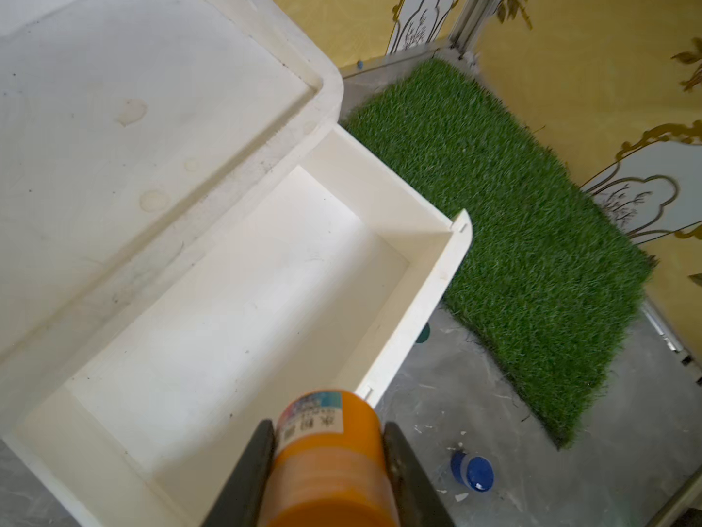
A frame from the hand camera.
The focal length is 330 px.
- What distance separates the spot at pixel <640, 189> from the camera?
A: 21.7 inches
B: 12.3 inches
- A
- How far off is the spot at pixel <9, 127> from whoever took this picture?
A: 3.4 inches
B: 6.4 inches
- B
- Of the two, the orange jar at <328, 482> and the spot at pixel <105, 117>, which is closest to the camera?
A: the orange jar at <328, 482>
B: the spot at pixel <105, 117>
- A
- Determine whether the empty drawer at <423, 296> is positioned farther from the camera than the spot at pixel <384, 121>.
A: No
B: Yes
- A
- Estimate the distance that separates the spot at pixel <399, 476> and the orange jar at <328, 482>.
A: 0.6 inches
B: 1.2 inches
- A
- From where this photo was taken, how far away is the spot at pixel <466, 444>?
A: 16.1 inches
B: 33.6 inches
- A
